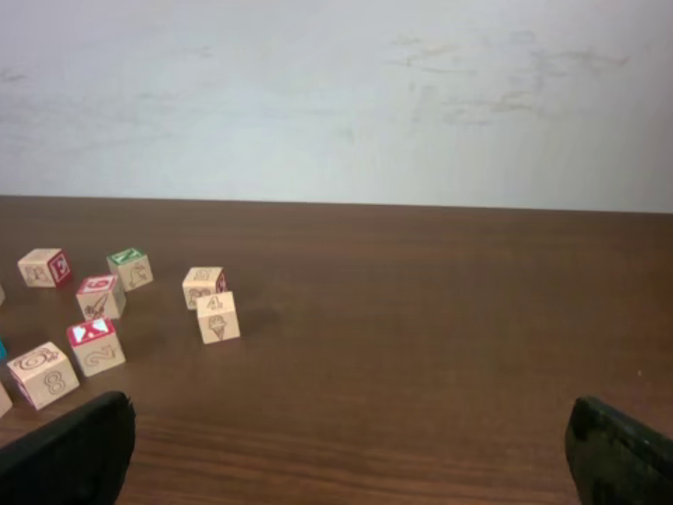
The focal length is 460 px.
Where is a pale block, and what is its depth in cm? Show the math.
Position in the image: (41, 369)
Endpoints: (32, 351), (57, 399)
Size in pixels = √((57 − 32)² + (399 − 351)²) = 54 px
Actual size ≈ 4.0 cm
Distance = focal length × actual size ÷ size in pixels = 460 × 4.0 ÷ 54 = 34.1 cm
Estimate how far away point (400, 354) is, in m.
0.368
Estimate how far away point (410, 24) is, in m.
0.523
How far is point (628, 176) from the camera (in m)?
0.575
